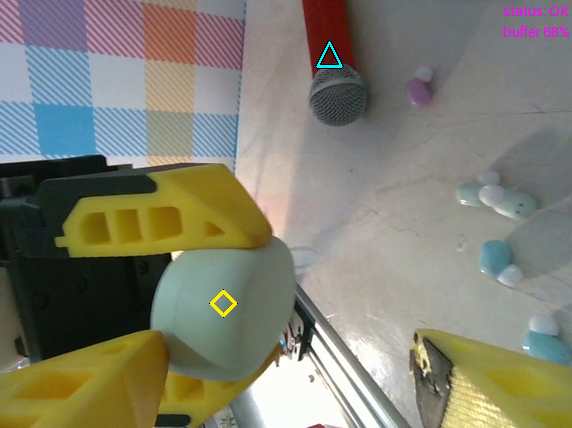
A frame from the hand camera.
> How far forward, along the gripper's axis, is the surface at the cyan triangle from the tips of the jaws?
10.6 inches more.
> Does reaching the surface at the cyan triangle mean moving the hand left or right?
Right, I think.
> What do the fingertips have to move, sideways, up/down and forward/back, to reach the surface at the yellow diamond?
Shift 0.7 inches left, 0.4 inches up and 0.2 inches forward.
